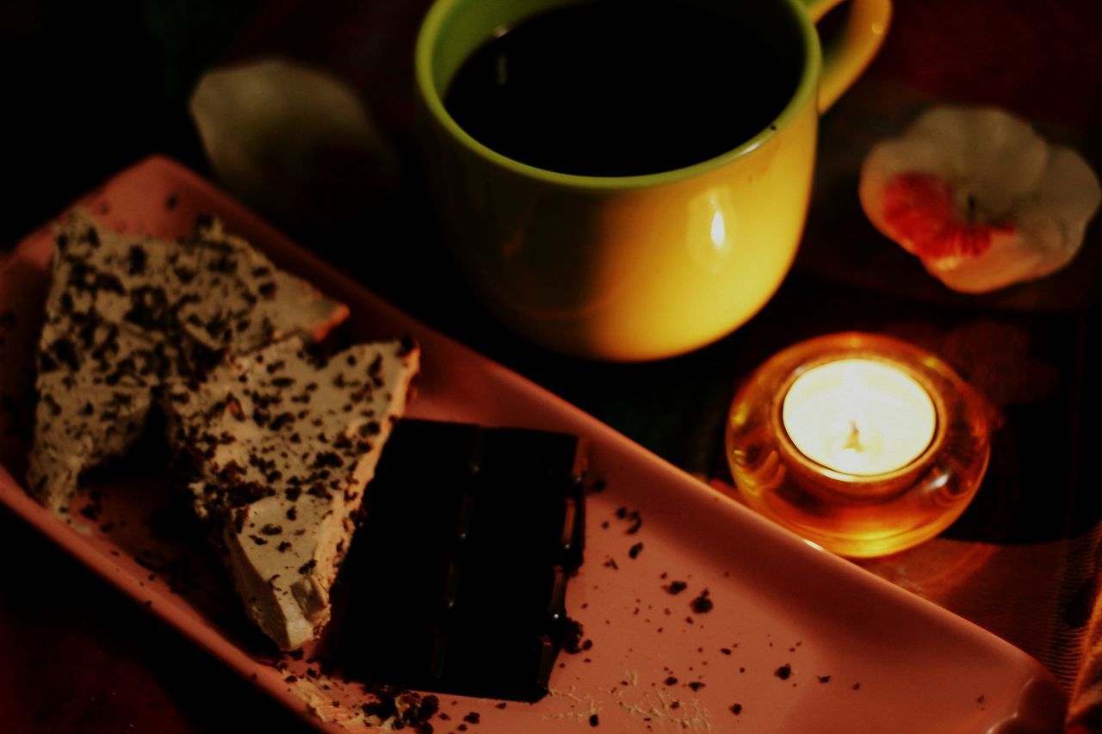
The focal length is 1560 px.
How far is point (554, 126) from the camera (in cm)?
38.0
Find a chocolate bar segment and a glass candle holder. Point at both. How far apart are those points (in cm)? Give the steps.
Chocolate bar segment: pixel (467, 558), depth ≈ 36.1 cm
Glass candle holder: pixel (858, 442), depth ≈ 38.1 cm
Gap across the image ≈ 9.8 cm
Depth gap = 38.1 - 36.1 = 2.0 cm
Straight-line distance = √(gap across the image² + depth gap²) = √(9.8² + 2.0²) = 10.0 cm
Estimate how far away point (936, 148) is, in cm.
42.6
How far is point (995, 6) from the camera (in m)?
0.466
